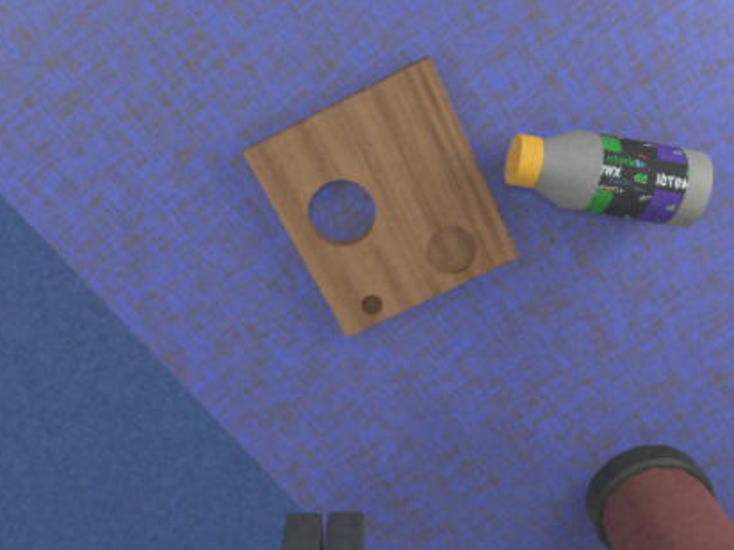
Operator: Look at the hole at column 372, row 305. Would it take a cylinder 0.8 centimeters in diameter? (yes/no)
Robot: yes
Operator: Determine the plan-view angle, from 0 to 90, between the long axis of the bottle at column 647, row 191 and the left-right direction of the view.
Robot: 10 deg
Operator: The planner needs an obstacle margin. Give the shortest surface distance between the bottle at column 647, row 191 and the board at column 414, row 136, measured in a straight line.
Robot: 1.2 centimeters
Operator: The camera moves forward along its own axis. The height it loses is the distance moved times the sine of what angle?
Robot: 70 deg
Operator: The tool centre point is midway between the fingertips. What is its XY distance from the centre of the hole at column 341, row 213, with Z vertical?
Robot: 0.7 centimeters
